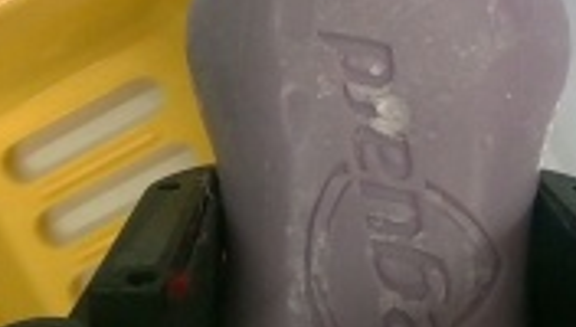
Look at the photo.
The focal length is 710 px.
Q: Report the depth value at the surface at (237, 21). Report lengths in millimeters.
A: It's roughly 88 mm from the lens.
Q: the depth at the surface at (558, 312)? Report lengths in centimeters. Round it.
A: Roughly 8 cm from the viewpoint.
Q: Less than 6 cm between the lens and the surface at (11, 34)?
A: No.
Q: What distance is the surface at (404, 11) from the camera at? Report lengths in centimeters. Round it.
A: 9 cm.
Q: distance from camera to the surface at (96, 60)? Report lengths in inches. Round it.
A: Its depth is about 7 in.
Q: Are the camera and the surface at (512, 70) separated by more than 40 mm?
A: Yes.
